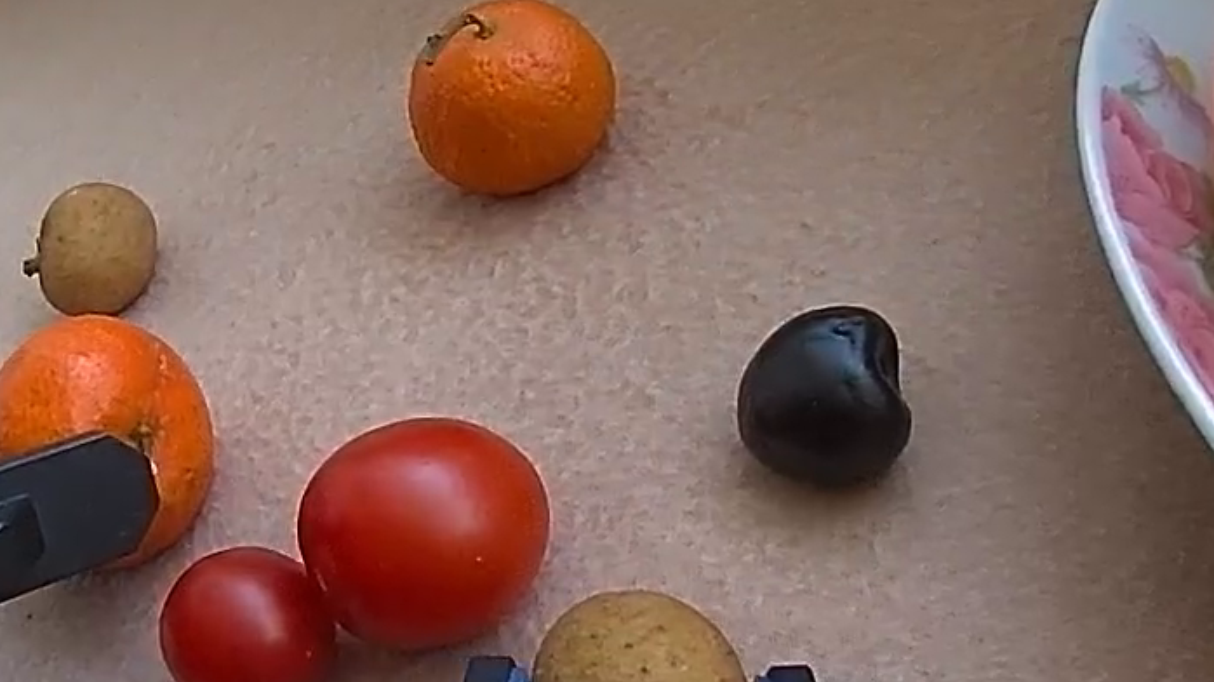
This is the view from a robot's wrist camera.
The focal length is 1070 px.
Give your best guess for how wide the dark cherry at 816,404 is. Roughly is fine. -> around 2 cm
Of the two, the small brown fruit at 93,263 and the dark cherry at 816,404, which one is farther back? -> the small brown fruit
